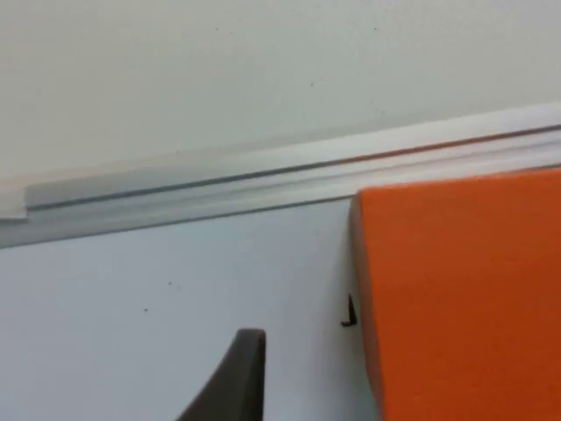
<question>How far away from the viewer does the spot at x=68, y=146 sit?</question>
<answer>16.6 centimetres.</answer>
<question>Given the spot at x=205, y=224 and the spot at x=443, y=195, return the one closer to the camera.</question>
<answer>The spot at x=443, y=195.</answer>
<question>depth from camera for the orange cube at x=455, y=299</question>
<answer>10.7 centimetres.</answer>
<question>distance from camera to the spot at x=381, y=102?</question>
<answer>16.0 centimetres.</answer>
